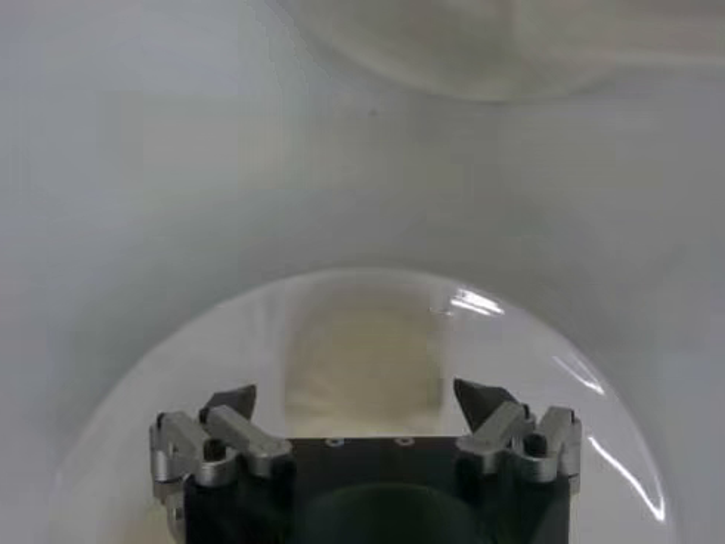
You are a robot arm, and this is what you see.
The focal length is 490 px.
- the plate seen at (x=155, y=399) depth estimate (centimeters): 22.8
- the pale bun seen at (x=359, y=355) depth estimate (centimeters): 24.6
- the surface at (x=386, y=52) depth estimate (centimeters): 27.1
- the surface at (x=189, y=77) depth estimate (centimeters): 25.6
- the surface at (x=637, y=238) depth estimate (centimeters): 28.8
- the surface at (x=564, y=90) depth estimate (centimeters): 28.5
